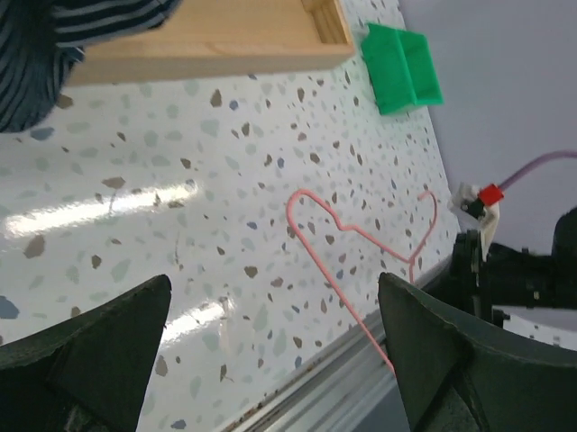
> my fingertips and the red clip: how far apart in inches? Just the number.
11
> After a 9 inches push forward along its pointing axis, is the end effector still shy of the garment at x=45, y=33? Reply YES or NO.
NO
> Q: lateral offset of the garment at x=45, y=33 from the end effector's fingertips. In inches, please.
left: 5
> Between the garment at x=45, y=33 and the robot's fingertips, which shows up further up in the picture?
the garment at x=45, y=33
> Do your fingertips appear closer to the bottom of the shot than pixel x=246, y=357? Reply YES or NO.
NO
